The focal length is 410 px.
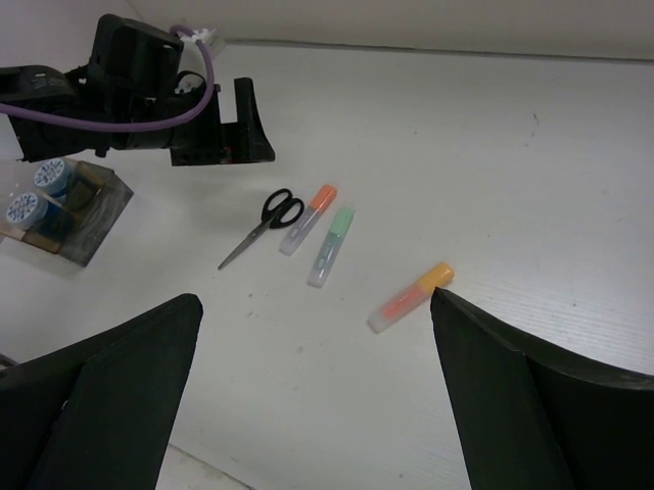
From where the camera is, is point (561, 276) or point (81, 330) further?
point (81, 330)

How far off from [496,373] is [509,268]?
436 millimetres

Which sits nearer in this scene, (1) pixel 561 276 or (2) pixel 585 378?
(2) pixel 585 378

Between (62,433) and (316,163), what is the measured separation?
58.4 centimetres

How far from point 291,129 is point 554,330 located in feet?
1.60

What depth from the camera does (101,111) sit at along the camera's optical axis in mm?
365

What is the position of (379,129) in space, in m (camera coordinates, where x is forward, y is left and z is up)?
(0.634, -0.080, 0.187)

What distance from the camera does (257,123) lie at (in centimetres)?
49.8

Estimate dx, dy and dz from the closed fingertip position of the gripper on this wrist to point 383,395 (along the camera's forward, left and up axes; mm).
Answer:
(309, -68, -149)

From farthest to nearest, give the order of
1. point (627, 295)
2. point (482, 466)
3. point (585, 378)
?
point (627, 295) > point (482, 466) > point (585, 378)

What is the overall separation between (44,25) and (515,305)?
0.94m

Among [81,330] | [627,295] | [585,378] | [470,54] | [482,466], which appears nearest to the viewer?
[585,378]

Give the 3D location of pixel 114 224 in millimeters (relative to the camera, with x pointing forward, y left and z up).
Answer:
(682, 363, 40)

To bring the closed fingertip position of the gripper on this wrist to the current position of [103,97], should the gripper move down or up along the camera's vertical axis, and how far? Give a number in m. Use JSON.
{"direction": "up", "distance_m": 0.156}

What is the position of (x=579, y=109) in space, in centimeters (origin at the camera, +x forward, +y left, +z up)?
(56.3, -35.5, 19.5)

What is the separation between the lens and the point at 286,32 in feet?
2.60

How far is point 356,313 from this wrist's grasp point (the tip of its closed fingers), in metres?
0.37

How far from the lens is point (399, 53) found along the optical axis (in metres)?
0.70

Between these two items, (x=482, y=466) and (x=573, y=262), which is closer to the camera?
(x=482, y=466)

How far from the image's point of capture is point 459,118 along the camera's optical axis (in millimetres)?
606

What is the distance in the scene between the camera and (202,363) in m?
0.53

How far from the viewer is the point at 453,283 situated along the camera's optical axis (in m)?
0.50

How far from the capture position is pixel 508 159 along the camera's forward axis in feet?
1.82

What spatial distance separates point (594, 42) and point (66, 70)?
946mm

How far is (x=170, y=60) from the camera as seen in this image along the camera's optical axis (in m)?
0.38

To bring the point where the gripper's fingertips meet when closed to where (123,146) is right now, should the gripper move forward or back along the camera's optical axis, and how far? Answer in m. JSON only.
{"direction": "forward", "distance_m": 0.243}

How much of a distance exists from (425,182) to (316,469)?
39.1 cm
